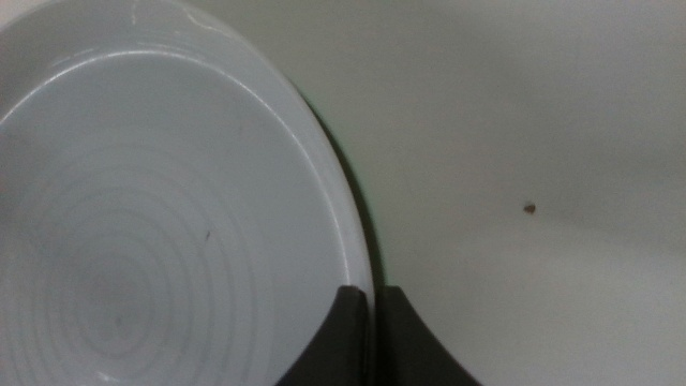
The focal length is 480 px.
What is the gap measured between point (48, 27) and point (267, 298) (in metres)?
0.117

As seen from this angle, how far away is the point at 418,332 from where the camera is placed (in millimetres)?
93

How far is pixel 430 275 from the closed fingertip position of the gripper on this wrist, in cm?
3.6

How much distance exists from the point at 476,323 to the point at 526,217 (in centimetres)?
3.4

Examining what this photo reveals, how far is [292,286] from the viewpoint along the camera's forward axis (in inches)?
5.81

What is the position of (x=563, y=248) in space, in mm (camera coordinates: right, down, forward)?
(65, 15, 138)

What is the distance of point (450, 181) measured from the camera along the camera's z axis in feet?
0.478

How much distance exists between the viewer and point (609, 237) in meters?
0.135

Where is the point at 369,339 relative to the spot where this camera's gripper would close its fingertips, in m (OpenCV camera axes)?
(0.001, 0.004, 0.003)

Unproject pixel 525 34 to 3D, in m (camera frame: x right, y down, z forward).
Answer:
(0.055, -0.046, 0.141)

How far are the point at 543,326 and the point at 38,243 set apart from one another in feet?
0.548

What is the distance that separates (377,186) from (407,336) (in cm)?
6.6

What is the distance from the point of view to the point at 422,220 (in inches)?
5.80

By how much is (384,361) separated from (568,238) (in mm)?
72

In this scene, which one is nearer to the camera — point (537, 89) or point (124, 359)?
point (537, 89)

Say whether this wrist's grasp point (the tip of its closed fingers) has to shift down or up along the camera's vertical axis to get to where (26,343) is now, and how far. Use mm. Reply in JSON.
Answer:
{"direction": "down", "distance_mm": 20}

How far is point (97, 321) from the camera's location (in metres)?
0.163

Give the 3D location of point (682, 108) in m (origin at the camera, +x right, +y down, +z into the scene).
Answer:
(0.094, -0.023, 0.131)

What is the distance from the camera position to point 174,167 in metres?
0.158

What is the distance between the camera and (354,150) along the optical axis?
0.500 feet

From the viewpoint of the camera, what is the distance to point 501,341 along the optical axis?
0.142 meters

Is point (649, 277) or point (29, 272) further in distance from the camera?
point (29, 272)

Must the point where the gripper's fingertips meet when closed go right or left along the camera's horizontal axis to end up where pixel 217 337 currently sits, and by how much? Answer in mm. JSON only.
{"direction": "left", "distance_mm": 45}

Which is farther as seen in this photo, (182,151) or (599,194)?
(182,151)

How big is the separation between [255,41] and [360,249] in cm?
7.7
